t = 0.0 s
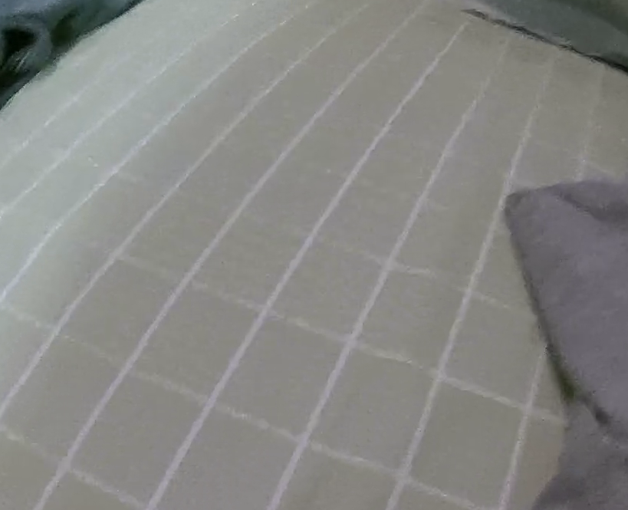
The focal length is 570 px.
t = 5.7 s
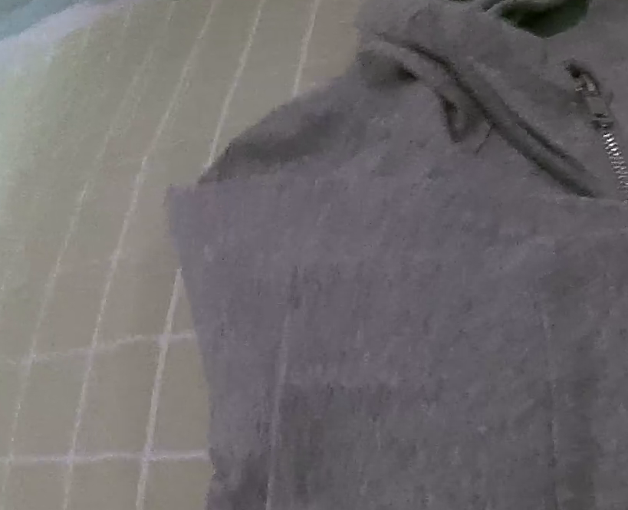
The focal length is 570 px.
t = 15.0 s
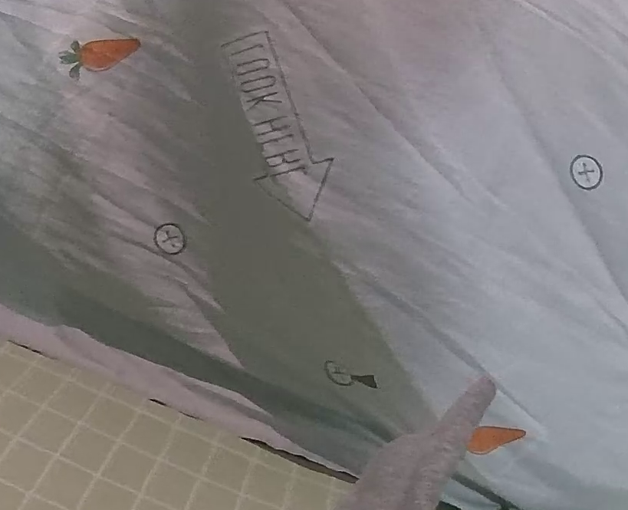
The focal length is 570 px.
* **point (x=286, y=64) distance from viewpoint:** 410 millimeters
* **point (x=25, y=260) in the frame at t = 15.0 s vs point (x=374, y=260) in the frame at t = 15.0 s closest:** point (x=374, y=260) in the frame at t = 15.0 s
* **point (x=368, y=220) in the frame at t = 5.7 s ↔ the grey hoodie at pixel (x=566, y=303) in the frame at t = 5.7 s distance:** 72 millimeters
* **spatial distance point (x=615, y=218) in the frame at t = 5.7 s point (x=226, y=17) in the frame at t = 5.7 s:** 289 millimeters
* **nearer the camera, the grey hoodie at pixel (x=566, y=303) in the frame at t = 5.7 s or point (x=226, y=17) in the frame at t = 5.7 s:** the grey hoodie at pixel (x=566, y=303) in the frame at t = 5.7 s
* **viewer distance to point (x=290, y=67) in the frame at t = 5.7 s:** 300 millimeters
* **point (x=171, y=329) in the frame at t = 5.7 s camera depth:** 215 millimeters
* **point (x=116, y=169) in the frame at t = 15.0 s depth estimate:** 471 millimeters
